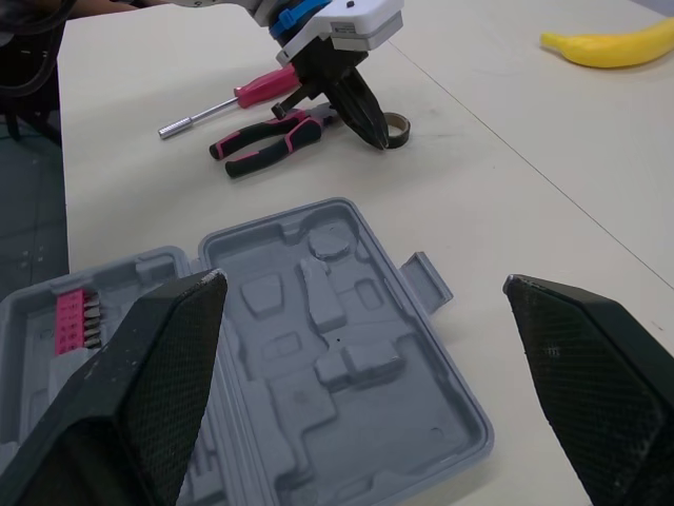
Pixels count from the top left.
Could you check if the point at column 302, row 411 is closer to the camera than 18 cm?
no
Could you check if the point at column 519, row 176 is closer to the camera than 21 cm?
no
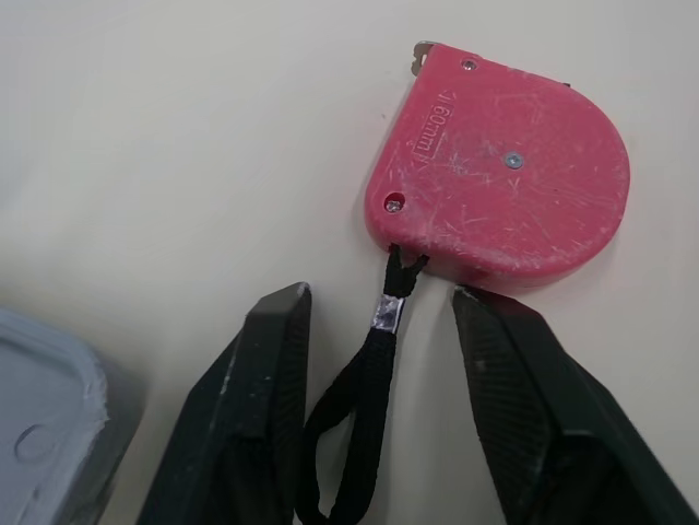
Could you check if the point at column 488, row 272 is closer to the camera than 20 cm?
yes
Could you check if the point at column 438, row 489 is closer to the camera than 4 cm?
no
